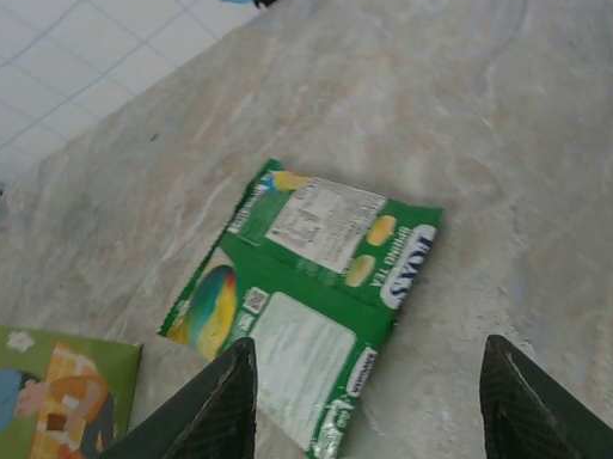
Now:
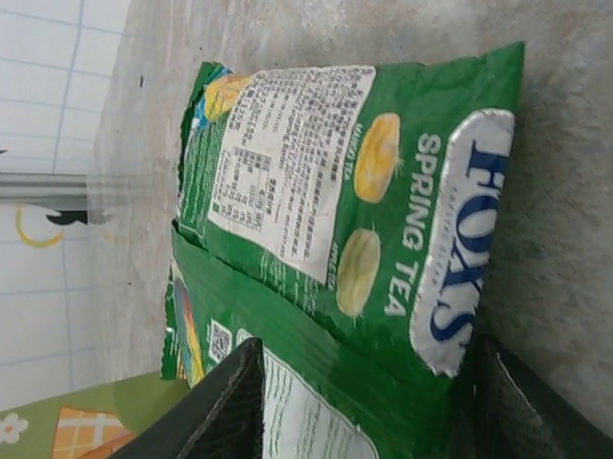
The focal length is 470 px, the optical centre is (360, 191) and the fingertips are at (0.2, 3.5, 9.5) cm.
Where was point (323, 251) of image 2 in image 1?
[343, 260]
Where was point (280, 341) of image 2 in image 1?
[306, 297]
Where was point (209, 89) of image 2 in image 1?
[276, 173]
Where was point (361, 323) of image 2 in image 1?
[357, 288]
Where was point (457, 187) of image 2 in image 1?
[411, 246]
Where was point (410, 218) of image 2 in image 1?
[389, 253]
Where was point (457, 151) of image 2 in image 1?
[413, 234]
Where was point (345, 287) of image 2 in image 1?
[351, 275]
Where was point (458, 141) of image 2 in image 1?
[415, 231]
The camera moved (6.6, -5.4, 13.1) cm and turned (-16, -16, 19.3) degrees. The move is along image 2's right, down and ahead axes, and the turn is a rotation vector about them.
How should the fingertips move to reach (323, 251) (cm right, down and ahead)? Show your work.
Same point in image 1: (343, 260)
Lens distortion: small
With the camera's turn undone = (343, 260) rotated by (16, 16, -19.3) degrees = (477, 109)
Disparity in x = 477 - 323 = 154 px
Pixels from centre = 477 - 360 = 117 px
Depth = (focal length * move right - pixels from centre * move ahead) / disparity = (470 * 6.6 - 117 * 13.1) / 154 = (3102 - 1532.7) / 154 = 1569.3 / 154 = 10.2 cm
Right of the camera = (x - centre x) * depth / focal length = (323 - 360) * 10.2 / 470 = -0.8 cm
Down from the camera = (y - centre y) * depth / focal length = (251 - 191) * 10.2 / 470 = 1.3 cm
From the fingertips = (right, down, depth) - fingertips = (-0.8, 1.3, 10.2) - (0.2, 3.5, 9.5) = (-1.0, -2.2, 0.7) cm
Between the fingers? no
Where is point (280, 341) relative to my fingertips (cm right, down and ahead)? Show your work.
Same point in image 1: (306, 297)
Lens distortion: small
With the camera's turn undone = (306, 297) rotated by (16, 16, -19.3) degrees = (452, 156)
Disparity in y = 156 - 341 = -185 px
Pixels from centre = 156 - 191 = -35 px
Depth = (focal length * move down - pixels from centre * move ahead) / disparity = (470 * (-5.4) - (-35) * 13.1) / (-185) = (-2538 - (-458.5)) / (-185) = -2079.5 / (-185) = 11.2 cm
Right of the camera = (x - centre x) * depth / focal length = (280 - 360) * 11.2 / 470 = -1.9 cm
Down from the camera = (y - centre y) * depth / focal length = (341 - 191) * 11.2 / 470 = 3.6 cm
From the fingertips = (right, down, depth) - fingertips = (-1.9, 3.6, 11.2) - (0.2, 3.5, 9.5) = (-2.1, 0.1, 1.7) cm
Between the fingers? maybe
